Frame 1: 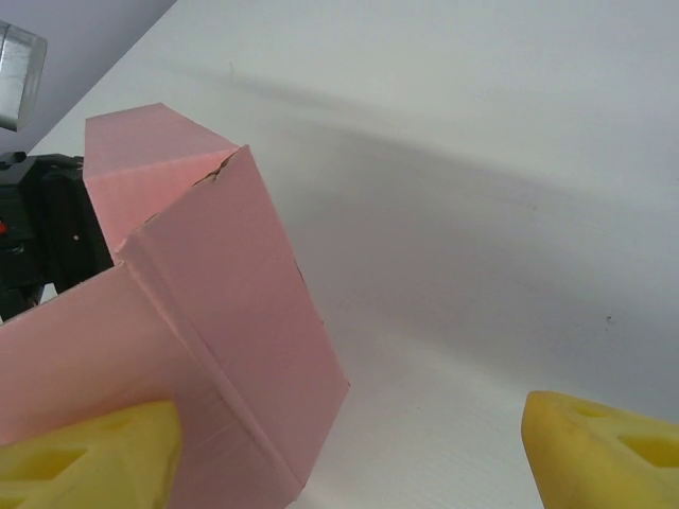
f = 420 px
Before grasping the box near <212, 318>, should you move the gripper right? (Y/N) N.
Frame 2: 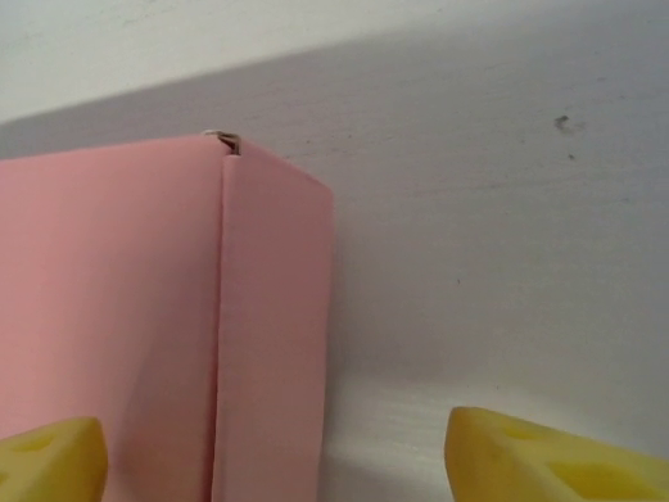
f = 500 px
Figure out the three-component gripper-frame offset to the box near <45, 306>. Left: 2.0 inches, up: 0.5 inches, forward: 1.0 inches.
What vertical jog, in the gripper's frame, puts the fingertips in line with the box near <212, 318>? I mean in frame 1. Up: 0.7 inches.
